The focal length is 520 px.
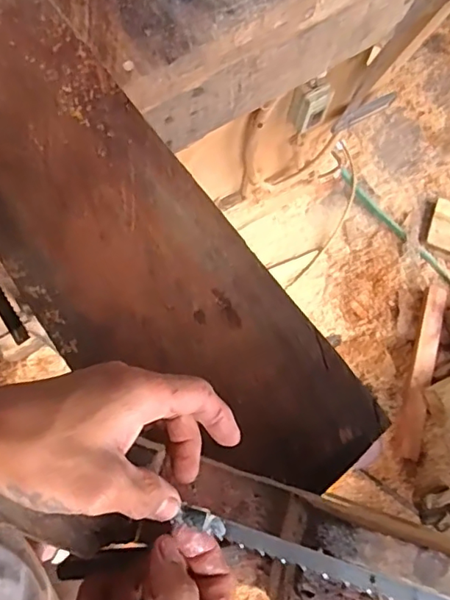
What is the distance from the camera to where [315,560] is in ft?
0.975

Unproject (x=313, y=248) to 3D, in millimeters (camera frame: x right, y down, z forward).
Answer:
(240, -145, 1484)

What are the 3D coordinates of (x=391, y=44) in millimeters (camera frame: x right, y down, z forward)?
(318, -497, 1047)

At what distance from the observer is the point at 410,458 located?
1.340 meters

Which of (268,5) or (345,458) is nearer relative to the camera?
(345,458)

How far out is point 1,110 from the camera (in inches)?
21.23

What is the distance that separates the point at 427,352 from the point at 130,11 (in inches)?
43.51

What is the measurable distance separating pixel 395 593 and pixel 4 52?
1.994 feet

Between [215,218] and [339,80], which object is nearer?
[215,218]

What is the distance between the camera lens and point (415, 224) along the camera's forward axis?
1524 mm

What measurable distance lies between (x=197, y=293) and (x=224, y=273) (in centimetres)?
3.3

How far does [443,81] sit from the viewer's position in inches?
66.66

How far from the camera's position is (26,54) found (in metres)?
0.557

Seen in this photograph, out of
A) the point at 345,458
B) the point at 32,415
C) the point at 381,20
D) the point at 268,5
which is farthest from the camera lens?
the point at 381,20

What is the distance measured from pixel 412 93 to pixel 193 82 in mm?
1170

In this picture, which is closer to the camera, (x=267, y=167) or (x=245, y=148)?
(x=245, y=148)

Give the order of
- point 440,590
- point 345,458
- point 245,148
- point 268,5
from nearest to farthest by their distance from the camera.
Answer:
1. point 440,590
2. point 345,458
3. point 268,5
4. point 245,148

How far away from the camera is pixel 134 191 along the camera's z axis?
1.699 feet

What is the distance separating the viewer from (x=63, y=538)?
0.297 metres

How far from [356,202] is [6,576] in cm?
131.3

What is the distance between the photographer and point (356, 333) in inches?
56.46

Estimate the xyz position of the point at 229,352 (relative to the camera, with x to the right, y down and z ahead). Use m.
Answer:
(0.002, 0.047, 0.476)

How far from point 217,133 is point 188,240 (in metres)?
0.637
